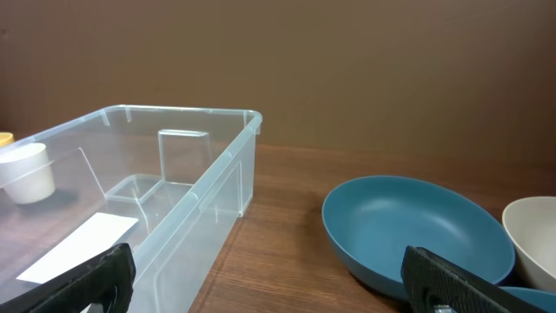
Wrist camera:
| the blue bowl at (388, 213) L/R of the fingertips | right |
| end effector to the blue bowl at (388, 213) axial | 26 centimetres |
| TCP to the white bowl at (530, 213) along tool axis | 21 centimetres |
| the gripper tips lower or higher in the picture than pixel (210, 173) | lower |
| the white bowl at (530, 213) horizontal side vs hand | right |
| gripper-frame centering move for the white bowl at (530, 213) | right: 31 centimetres / down: 14 centimetres |
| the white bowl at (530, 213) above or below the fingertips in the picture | above |
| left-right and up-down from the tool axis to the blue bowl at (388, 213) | right: 16 centimetres / down: 17 centimetres |
